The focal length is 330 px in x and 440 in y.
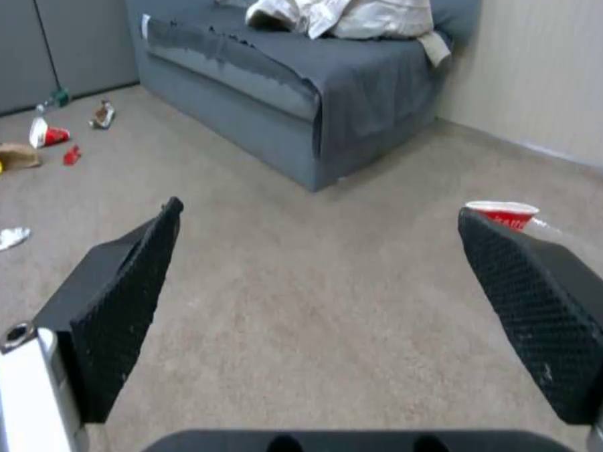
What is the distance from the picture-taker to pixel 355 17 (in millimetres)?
1024

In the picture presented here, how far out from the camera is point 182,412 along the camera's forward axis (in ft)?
1.682

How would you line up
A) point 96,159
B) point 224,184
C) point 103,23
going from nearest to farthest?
point 224,184
point 96,159
point 103,23

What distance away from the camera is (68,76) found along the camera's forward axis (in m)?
1.590

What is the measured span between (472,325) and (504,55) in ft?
2.969

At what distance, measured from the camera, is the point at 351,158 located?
1028 millimetres

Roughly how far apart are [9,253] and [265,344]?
0.694 metres

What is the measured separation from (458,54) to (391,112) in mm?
483

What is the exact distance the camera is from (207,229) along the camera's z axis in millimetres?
861

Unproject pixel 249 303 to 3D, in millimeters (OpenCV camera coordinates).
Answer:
(-106, 121, 679)

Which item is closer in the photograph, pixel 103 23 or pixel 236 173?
pixel 236 173

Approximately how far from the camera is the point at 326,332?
0.622 meters

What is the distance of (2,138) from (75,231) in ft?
2.699

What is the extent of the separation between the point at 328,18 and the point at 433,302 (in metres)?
0.749

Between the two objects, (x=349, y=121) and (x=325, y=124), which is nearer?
(x=325, y=124)

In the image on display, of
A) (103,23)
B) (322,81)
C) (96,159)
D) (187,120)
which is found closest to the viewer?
(322,81)

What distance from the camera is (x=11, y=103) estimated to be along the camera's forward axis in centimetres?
148.2

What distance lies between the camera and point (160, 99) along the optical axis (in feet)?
5.364

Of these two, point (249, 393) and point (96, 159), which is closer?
point (249, 393)

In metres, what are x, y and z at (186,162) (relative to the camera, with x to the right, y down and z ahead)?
(-0.402, -0.167, 1.137)

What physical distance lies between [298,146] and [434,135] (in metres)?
0.646

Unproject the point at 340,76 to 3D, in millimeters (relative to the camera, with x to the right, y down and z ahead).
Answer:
(100, -288, 840)

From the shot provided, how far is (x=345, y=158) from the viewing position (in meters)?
1.005
